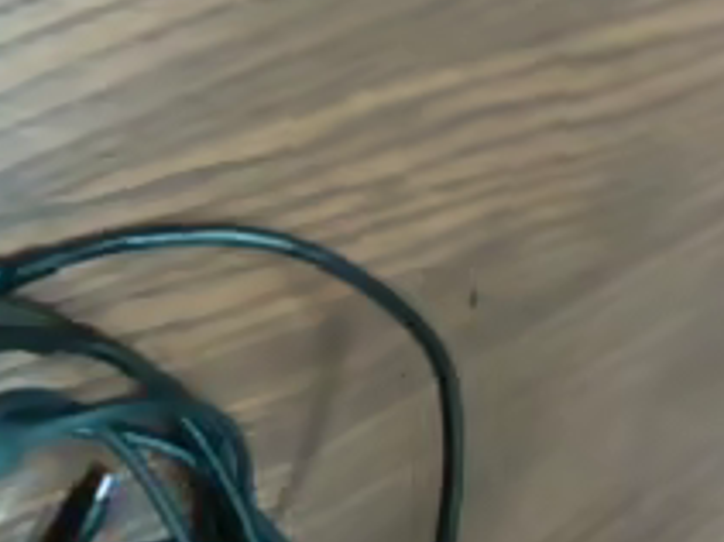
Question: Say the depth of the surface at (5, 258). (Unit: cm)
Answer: 23.8 cm

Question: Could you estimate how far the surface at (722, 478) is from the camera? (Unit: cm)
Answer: 43.1 cm

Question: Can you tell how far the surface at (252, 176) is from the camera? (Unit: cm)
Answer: 27.5 cm

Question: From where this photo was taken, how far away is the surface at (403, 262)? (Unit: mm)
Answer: 313 mm

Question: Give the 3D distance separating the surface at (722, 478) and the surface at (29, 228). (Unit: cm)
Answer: 28.5 cm

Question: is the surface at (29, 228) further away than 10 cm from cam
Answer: yep

